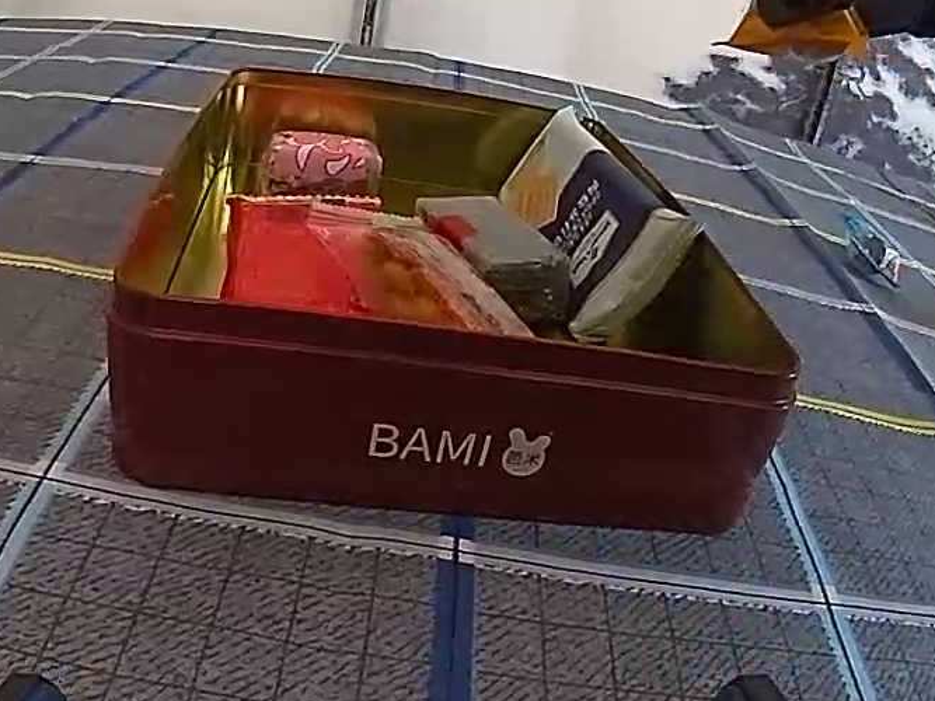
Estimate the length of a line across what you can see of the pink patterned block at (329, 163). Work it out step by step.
Actual span ≈ 5.3 cm
Edges: (261, 162), (381, 164)
Apparent span = √((381 - 261)² + (164 - 162)²) = 120 px
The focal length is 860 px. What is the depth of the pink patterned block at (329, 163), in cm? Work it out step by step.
Depth = focal length · actual span / apparent span = 860 · 5.3 / 120 = 38.0 cm
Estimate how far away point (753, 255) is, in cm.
42.5
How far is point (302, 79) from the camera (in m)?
0.378
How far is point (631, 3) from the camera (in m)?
0.789
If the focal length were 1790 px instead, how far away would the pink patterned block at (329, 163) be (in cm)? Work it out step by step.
Depth = focal length · actual span / apparent span = 1790 · 5.3 / 120 = 79.1 cm
